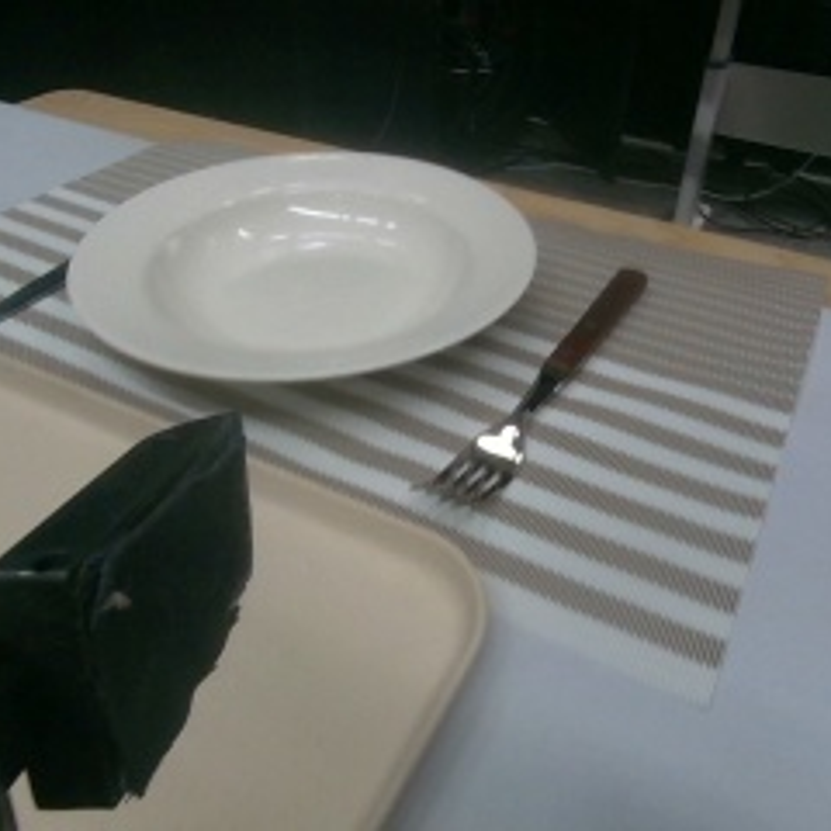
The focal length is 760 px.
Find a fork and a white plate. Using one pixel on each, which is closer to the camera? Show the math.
Fork: at (486, 465), depth ≈ 29.3 cm
White plate: at (292, 268), depth ≈ 39.1 cm
Comparison: 29.3 < 39.1
Closer to the camera: fork
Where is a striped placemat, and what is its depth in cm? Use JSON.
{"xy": [614, 541], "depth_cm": 26.6}
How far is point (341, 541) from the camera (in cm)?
26.0
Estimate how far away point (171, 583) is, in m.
0.072
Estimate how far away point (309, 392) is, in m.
0.325
